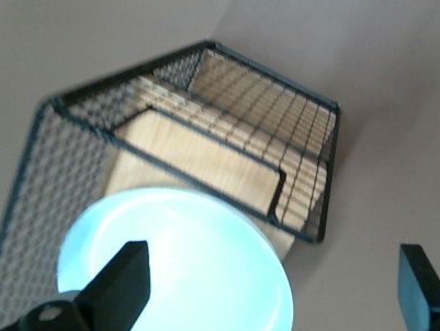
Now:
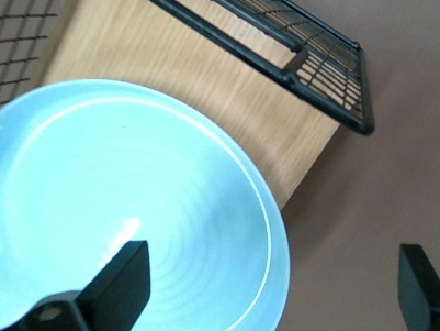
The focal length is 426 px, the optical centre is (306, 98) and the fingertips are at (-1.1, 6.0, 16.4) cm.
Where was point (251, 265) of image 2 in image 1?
[264, 297]
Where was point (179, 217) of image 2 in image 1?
[210, 270]
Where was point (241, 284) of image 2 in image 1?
[258, 311]
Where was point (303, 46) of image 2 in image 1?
[285, 163]
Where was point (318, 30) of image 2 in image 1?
[301, 106]
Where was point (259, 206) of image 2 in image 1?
[266, 255]
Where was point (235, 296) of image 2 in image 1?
[255, 320]
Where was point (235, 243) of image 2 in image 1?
[252, 283]
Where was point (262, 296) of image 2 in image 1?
[274, 318]
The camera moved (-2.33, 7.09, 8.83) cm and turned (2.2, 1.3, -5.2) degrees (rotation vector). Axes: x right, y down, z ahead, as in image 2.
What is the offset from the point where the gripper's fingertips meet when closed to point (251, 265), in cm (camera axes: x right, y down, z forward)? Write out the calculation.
Same point in image 1: (264, 297)
Lens distortion: small
Corrected for the turn = (264, 297) rotated by (-2.2, -1.3, 5.2) degrees = (234, 313)
Parallax in y = 313 - 265 = 48 px
Pixels from centre = 313 - 98 = 215 px
Depth = (focal length * move down - pixels from centre * move ahead) / parallax = (426 * 7.09 - 215 * 8.83) / 48 = (3020.34 - 1898.45) / 48 = 1121.89 / 48 = 23.4 cm
Right of the camera = (x - centre x) * depth / focal length = (251 - 306) * 23.4 / 426 = -3.0 cm
Down from the camera = (y - centre y) * depth / focal length = (265 - 98) * 23.4 / 426 = 9.2 cm
Offset = (right, down, depth) - fingertips = (-3.0, 9.2, 23.4) - (-1.1, 6.0, 16.4) = (-1.9, 3.2, 7.0) cm
If I closed now, would that point be between the fingertips? no
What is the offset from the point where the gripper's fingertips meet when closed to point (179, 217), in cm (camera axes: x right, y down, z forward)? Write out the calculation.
Same point in image 1: (210, 270)
Lens distortion: small
Corrected for the turn = (210, 270) rotated by (-2.2, -1.3, 5.2) degrees = (182, 280)
Parallax in y = 280 - 217 = 63 px
Pixels from centre = 280 - 98 = 182 px
Depth = (focal length * move down - pixels from centre * move ahead) / parallax = (426 * 7.09 - 182 * 8.83) / 63 = (3020.34 - 1607.06) / 63 = 1413.28 / 63 = 22.4 cm
Right of the camera = (x - centre x) * depth / focal length = (179 - 306) * 22.4 / 426 = -6.7 cm
Down from the camera = (y - centre y) * depth / focal length = (217 - 98) * 22.4 / 426 = 6.3 cm
Offset = (right, down, depth) - fingertips = (-6.7, 6.3, 22.4) - (-1.1, 6.0, 16.4) = (-5.6, 0.3, 6.0) cm
If I closed now, would that point be between the fingertips? no
